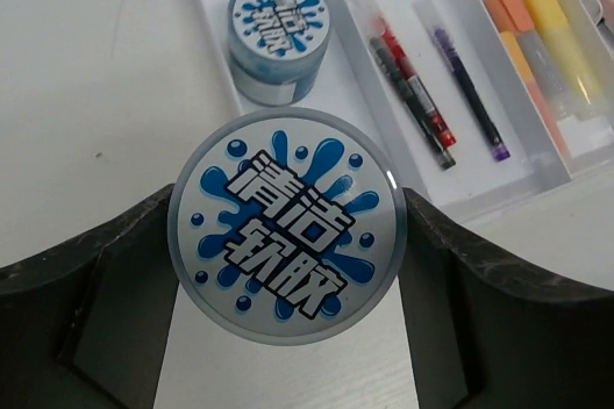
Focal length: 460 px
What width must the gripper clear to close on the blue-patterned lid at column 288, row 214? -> ~6.1 cm
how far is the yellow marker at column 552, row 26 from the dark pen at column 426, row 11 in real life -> ~10.0 cm
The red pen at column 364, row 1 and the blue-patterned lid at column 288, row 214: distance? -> ~27.0 cm
